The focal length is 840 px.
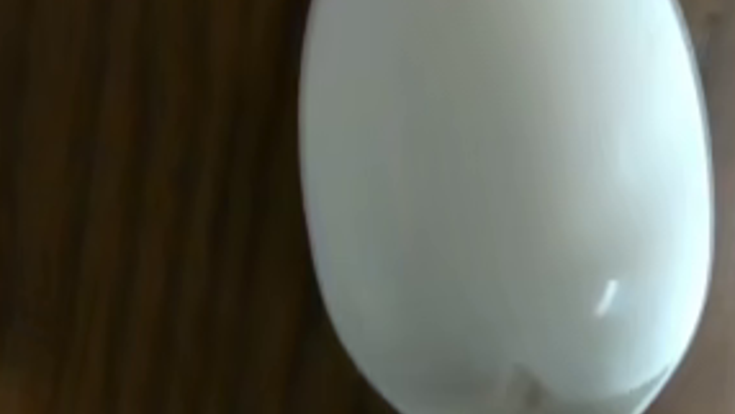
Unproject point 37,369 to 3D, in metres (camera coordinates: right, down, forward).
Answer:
(-0.035, 0.018, 0.098)

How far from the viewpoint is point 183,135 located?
84 millimetres

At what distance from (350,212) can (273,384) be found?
26 mm

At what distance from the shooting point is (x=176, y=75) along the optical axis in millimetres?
82

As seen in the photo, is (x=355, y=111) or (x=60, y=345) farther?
(x=60, y=345)

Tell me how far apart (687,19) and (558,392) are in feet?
0.120

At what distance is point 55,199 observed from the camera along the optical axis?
8.9 centimetres

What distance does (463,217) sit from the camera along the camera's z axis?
0.243ft

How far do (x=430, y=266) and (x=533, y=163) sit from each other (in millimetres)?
14

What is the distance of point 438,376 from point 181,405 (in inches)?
1.24

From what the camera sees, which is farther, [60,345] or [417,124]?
[60,345]

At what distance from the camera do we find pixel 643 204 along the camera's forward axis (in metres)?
0.070

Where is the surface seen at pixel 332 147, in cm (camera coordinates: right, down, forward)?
(-0.3, -0.5, 7.6)

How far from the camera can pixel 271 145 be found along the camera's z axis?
82 millimetres

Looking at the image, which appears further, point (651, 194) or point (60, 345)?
point (60, 345)

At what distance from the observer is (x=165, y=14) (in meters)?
0.080

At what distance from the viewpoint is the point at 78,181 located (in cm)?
8.8

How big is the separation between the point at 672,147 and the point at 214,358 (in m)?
0.053

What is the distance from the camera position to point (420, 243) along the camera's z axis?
2.99 inches

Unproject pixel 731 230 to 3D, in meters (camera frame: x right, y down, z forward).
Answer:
(0.035, 0.002, 0.075)
